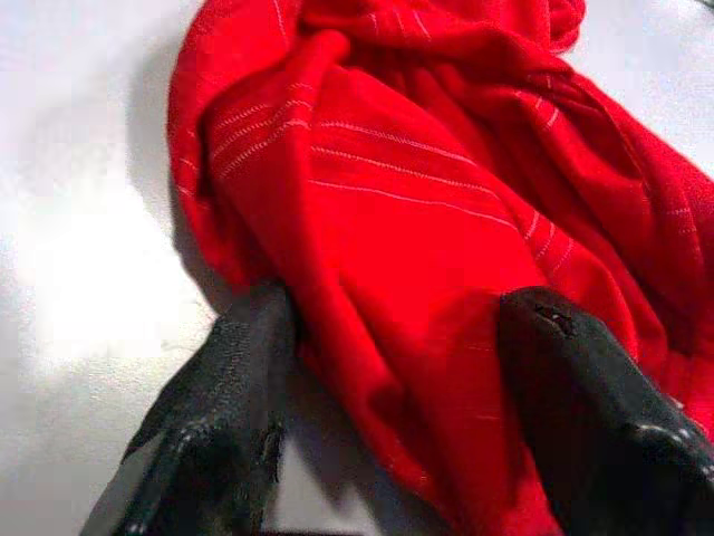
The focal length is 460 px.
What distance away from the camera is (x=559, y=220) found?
14.4cm

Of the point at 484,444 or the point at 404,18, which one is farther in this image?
the point at 404,18

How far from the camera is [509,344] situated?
8.9cm

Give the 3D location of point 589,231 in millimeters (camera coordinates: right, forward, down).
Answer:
(72, 141, -12)

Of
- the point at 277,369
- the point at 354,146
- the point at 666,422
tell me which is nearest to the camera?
the point at 666,422

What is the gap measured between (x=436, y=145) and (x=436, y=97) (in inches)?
1.42

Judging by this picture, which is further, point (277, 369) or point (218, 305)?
point (218, 305)

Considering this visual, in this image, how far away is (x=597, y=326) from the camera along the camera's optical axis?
7.5 centimetres

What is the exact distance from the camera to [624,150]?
0.13 metres

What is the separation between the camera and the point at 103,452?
0.09 meters

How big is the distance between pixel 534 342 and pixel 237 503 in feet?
0.18

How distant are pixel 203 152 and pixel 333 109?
34mm

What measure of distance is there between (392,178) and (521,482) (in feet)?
0.24

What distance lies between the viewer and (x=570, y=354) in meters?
0.07

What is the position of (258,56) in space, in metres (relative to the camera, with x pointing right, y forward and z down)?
(-0.026, 0.116, -0.055)

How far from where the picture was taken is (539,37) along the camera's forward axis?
16.3cm

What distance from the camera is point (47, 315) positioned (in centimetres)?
9.9

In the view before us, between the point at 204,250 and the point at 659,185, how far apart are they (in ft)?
0.42

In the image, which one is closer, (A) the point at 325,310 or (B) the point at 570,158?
(A) the point at 325,310

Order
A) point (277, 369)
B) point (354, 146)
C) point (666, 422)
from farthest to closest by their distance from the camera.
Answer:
point (354, 146)
point (277, 369)
point (666, 422)

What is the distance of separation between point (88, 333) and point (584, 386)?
0.10m

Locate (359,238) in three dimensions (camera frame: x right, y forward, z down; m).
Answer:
(0.000, 0.102, -0.007)

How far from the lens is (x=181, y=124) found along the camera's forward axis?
0.351ft
